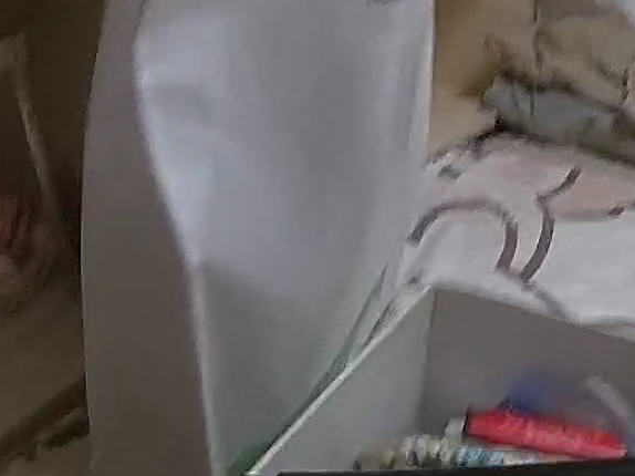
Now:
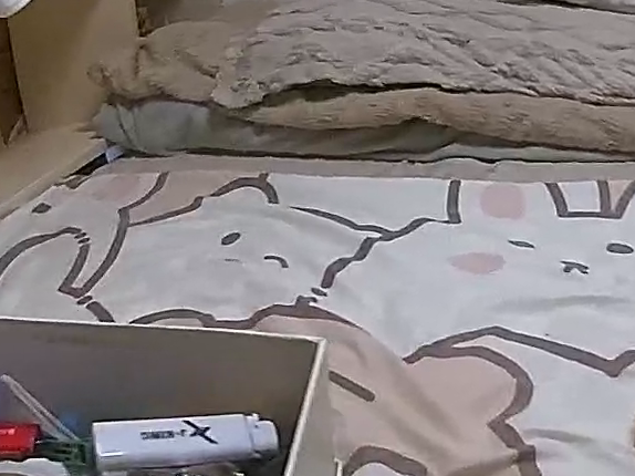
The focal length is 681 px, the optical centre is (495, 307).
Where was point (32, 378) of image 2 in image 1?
[625, 388]
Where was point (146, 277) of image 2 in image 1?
[586, 278]
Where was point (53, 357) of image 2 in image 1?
out of view
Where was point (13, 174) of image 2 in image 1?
hidden
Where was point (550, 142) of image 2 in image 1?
out of view
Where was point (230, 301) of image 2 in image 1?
out of view
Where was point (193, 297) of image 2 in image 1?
out of view
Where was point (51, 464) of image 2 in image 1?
out of view
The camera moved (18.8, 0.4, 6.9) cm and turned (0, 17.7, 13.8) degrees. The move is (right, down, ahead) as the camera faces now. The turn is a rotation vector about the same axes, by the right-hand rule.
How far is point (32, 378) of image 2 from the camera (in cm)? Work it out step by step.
Match in image 1: (625, 388)
Lens distortion: too large to triangulate
Estimated depth ≈ 27.0 cm
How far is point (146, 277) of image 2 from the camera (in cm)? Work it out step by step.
Match in image 1: (586, 278)
Lens distortion: too large to triangulate
Estimated depth ≈ 52.7 cm
